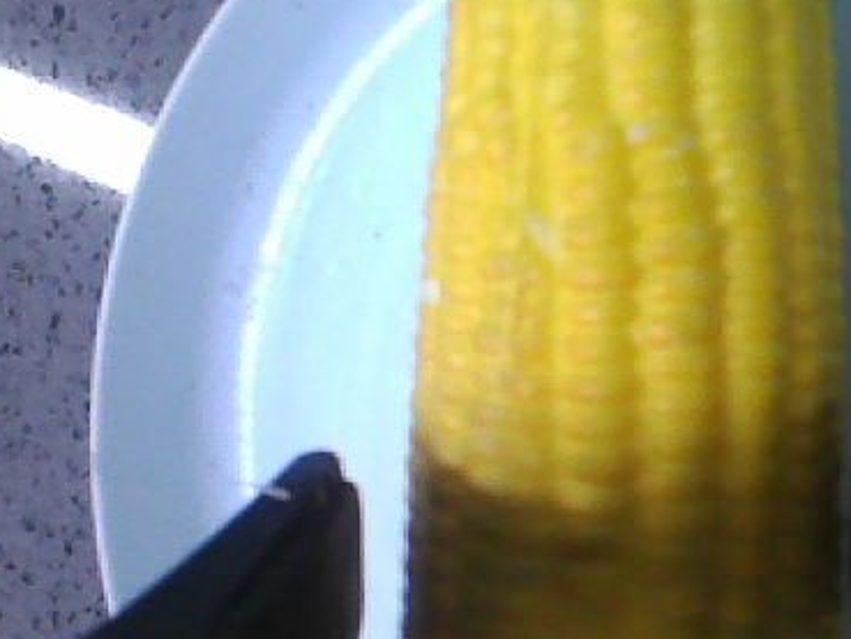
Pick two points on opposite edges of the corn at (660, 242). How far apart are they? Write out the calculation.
Physical size ≈ 4.4 cm
Endpoints: (427, 240), (840, 244)
Size in pixels = sqrt((840 - 427)^2 + (244 - 240)^2) = 413 px
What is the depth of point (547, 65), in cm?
11.5
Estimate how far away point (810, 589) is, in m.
0.110
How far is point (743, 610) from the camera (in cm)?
10.5
